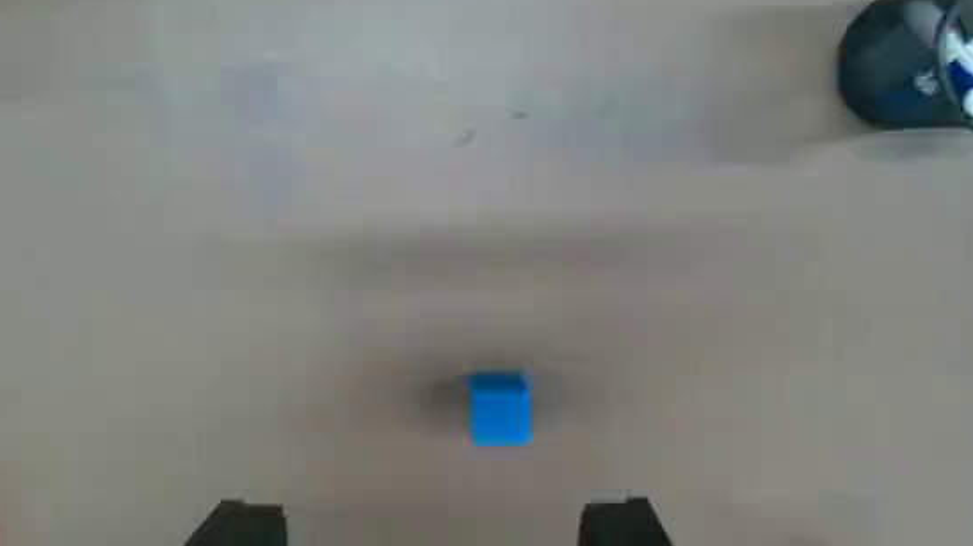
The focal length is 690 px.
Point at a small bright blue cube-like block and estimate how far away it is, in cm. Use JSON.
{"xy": [498, 397], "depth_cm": 42.0}
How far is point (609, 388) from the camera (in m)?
0.461
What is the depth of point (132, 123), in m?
0.404
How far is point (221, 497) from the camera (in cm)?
45.8
